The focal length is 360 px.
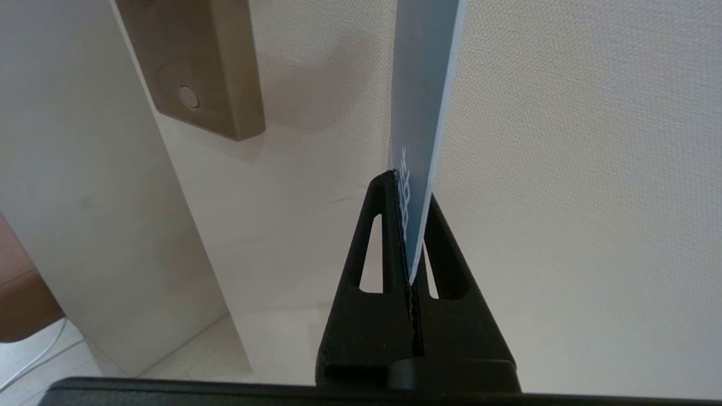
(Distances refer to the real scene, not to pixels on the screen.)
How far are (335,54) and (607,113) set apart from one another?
114 mm

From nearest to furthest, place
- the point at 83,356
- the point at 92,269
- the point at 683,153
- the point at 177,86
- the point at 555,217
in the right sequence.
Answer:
1. the point at 683,153
2. the point at 555,217
3. the point at 177,86
4. the point at 92,269
5. the point at 83,356

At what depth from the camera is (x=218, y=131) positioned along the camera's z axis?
223 millimetres

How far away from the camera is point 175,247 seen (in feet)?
2.561

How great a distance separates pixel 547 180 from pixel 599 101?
1.48 inches

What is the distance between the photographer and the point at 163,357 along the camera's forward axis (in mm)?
929

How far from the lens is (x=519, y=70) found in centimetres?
13.3

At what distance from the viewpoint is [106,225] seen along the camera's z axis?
2.113 feet

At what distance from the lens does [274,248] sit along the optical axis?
1.033 ft

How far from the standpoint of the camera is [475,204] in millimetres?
180

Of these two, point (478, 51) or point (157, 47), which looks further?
point (157, 47)

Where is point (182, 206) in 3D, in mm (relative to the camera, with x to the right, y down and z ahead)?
(-373, 6, 739)

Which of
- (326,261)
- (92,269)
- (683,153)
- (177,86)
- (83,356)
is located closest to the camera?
(683,153)

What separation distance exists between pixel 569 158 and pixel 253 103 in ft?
0.544

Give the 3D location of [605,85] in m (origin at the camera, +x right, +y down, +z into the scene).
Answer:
(0.081, -0.040, 0.122)

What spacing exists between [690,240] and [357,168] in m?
0.151

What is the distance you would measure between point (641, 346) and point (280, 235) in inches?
9.58

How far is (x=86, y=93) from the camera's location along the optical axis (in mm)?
522

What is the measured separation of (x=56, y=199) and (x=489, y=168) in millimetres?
673

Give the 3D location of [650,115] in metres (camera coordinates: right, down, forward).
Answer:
(0.096, -0.030, 0.121)

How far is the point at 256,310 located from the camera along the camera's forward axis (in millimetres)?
431

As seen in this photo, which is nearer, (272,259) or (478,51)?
(478,51)

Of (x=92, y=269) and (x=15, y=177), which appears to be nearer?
(x=15, y=177)
